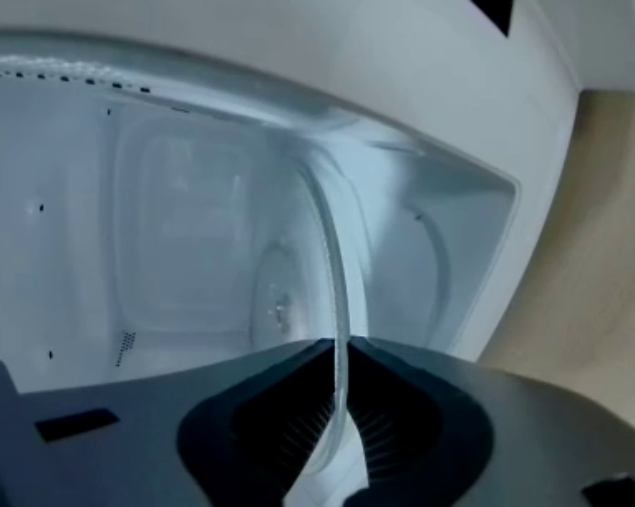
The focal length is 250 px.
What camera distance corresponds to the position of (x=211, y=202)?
0.26 metres

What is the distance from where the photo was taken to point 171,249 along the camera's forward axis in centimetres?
26.8

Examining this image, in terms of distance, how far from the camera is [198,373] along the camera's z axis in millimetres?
80

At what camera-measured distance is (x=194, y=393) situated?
2.76 inches

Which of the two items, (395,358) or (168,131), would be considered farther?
(168,131)

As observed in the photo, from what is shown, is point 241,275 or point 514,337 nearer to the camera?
point 514,337

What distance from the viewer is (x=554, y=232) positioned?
77mm

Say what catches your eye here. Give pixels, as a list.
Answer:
- clear round glass turntable plate (334, 267)
- white microwave (47, 242)

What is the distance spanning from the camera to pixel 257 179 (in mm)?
249

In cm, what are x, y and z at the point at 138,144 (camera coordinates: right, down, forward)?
(-18.0, -10.1, 20.8)

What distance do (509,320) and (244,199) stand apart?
0.25 metres

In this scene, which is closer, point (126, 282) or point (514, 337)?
point (514, 337)

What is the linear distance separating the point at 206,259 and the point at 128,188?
11.5 cm

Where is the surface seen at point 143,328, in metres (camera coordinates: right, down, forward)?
(-0.234, 0.106, 0.306)

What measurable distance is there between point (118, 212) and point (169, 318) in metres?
0.15

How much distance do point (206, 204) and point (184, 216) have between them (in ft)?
0.09

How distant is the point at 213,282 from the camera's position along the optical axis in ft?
0.97

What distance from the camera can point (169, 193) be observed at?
24.2cm
